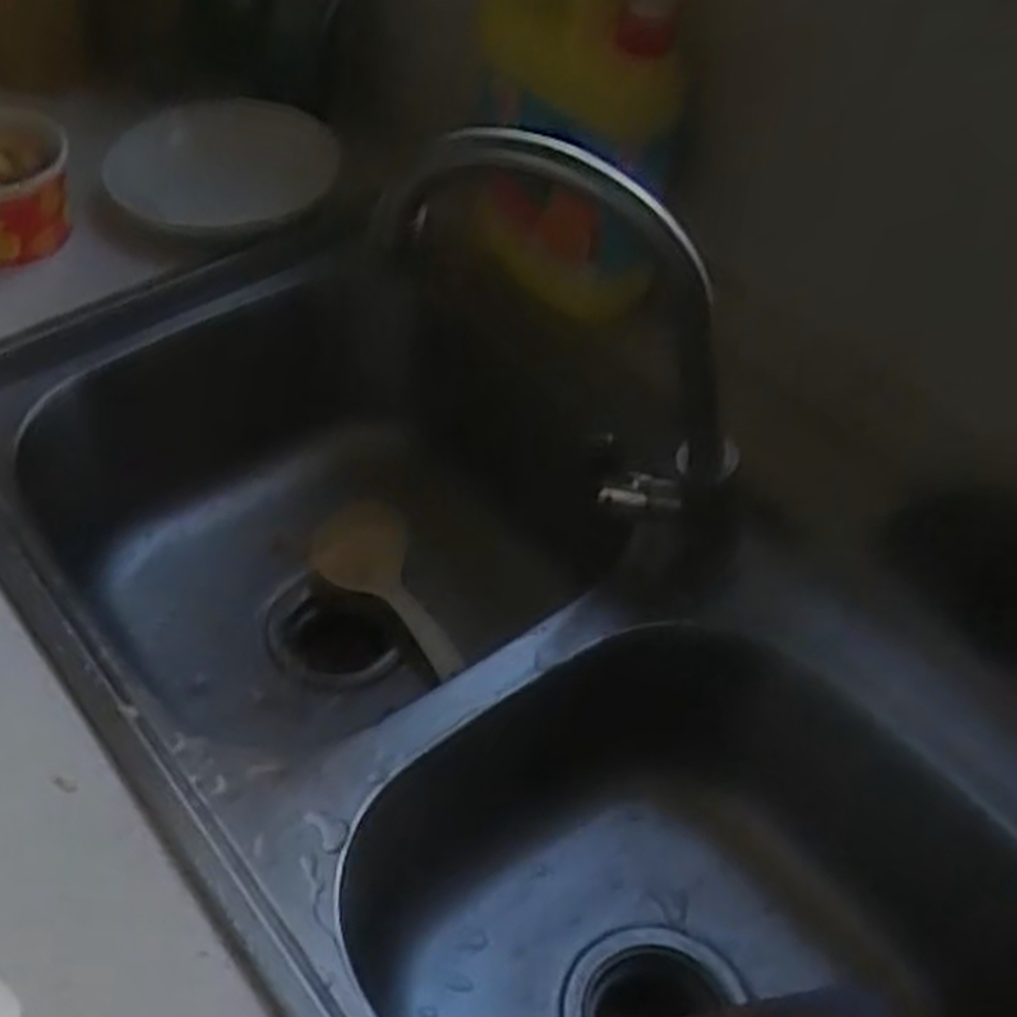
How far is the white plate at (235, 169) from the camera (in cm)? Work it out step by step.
Opposite edges: (101, 169), (340, 169)
Physical size ≈ 17.8 cm
Size in pixels = 340 − 101 = 239 px
Focal length ≈ 1100 px
Depth = focal length × physical size / size in pixels = 1100 × 17.8 / 239 = 81.9 cm
